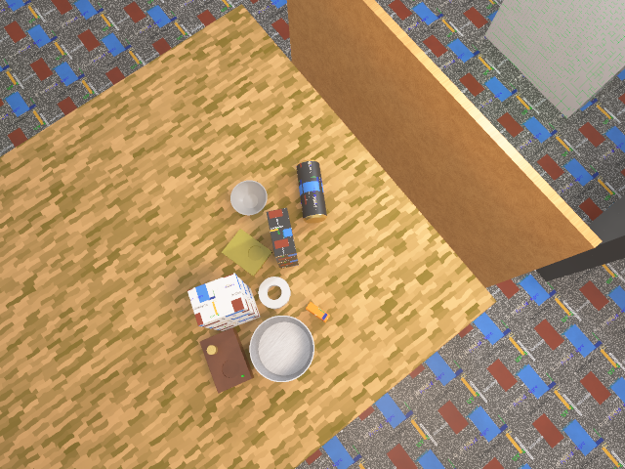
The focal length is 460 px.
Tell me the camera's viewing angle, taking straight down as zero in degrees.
approximately 14 degrees
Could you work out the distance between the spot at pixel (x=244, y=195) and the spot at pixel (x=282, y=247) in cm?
approximately 22 cm
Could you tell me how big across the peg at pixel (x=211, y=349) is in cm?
approximately 2 cm
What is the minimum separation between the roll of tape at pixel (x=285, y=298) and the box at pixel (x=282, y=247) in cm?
approximately 2 cm
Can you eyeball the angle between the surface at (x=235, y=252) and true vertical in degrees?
approximately 90 degrees
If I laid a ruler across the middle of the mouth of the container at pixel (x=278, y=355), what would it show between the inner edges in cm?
approximately 12 cm
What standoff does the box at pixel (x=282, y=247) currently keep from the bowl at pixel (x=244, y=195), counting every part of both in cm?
approximately 4 cm
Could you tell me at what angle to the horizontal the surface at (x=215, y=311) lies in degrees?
approximately 0 degrees
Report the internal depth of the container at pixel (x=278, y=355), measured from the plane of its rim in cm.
approximately 7 cm
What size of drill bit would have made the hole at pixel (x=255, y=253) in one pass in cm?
approximately 3 cm
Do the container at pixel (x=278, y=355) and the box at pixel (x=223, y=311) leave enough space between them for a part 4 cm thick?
no
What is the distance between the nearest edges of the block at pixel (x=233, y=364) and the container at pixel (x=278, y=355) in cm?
approximately 2 cm
